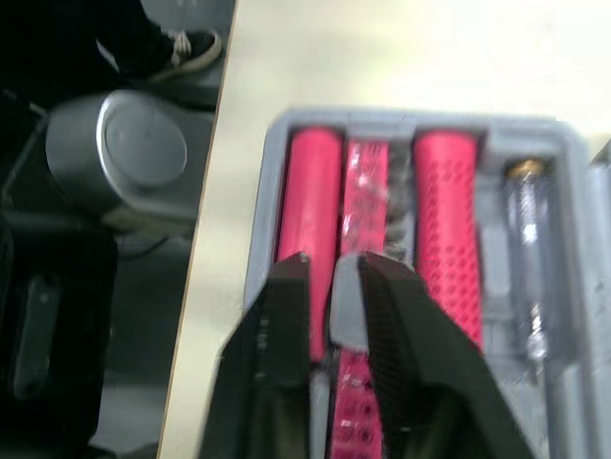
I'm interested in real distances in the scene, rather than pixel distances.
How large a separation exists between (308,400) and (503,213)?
124mm

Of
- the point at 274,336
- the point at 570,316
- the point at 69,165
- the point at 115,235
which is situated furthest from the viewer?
the point at 115,235

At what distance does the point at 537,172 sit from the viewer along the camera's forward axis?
14.9 centimetres

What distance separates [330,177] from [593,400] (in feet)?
0.383

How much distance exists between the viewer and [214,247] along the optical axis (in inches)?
6.64

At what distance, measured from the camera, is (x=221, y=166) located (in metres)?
0.181

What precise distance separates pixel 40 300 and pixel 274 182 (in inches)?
5.35

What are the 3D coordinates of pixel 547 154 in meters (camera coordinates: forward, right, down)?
(0.147, 0.093, -0.029)

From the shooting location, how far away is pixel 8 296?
179 mm

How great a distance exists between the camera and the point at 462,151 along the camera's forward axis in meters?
0.151

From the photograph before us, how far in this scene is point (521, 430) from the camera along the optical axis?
53 millimetres

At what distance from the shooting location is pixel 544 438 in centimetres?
12.3

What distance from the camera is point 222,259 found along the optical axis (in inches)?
6.54

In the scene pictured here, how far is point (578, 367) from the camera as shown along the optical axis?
12.5cm

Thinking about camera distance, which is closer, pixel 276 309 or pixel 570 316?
pixel 276 309

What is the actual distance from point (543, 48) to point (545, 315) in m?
0.127

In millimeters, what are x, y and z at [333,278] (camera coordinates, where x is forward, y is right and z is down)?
(143, 10, 18)

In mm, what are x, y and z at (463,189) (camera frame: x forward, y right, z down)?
(147, 61, -15)

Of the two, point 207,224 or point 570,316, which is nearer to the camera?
point 570,316

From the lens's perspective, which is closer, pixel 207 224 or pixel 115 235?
pixel 207 224

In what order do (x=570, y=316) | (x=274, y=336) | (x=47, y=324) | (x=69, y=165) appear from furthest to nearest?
(x=69, y=165), (x=47, y=324), (x=570, y=316), (x=274, y=336)

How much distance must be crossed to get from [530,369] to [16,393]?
0.721 feet

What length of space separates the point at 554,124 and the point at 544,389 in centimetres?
9.8
